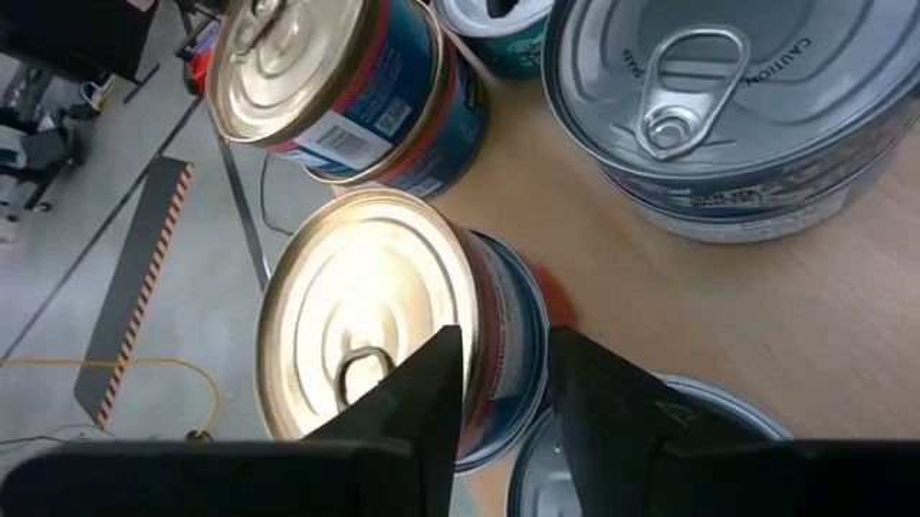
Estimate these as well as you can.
the top can at pixel (705,91) left-right relation to gripper = Right.
lens-to-top can at pixel (705,91) distance = 108 mm.
TCP vertical move in camera frame for the top can at pixel (705,91) = Up.
